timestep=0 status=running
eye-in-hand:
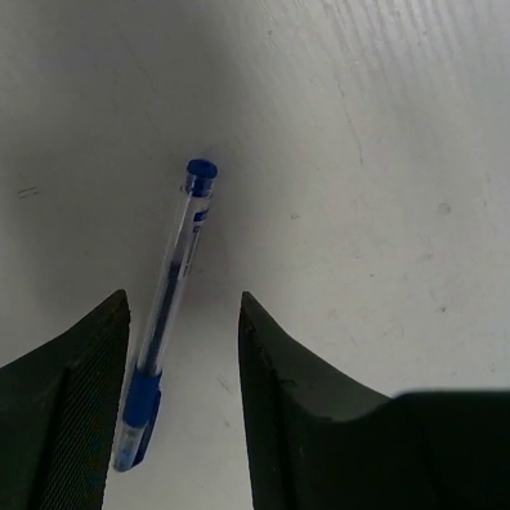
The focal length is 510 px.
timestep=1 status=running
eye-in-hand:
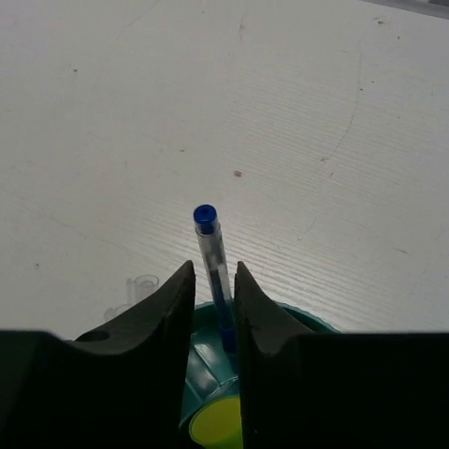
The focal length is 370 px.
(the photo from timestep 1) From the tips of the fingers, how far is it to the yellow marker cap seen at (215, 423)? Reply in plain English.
Around 6.0 cm, I'd say.
